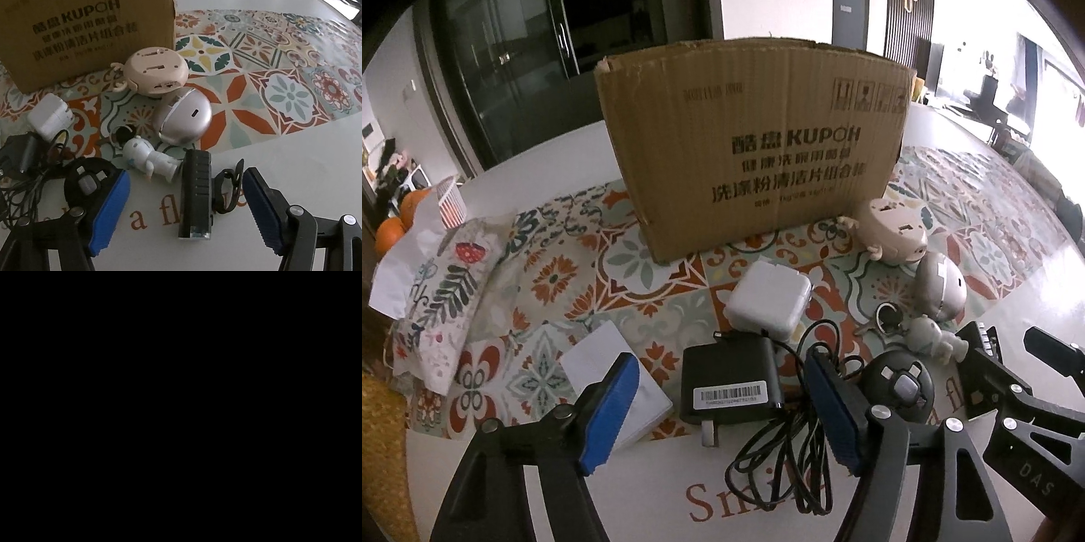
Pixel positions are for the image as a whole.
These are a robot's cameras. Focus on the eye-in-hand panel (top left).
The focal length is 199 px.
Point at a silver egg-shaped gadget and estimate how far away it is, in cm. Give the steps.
Position in the image: (185, 120)
Opposite edges: (163, 142), (201, 92)
Size in pixels = √((201 - 163)² + (142 - 92)²) = 63 px
Actual size ≈ 5.9 cm
Distance from the camera = focal length · actual size / size in pixels = 199 · 5.9 / 63 = 18.6 cm
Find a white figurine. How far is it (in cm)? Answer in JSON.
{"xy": [150, 159], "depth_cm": 15.5}
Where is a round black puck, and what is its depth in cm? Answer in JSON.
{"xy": [89, 181], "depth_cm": 13.7}
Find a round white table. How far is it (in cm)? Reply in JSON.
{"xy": [344, 172], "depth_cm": 16.9}
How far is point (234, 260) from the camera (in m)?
0.129
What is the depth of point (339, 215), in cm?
14.2
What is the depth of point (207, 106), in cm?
18.3
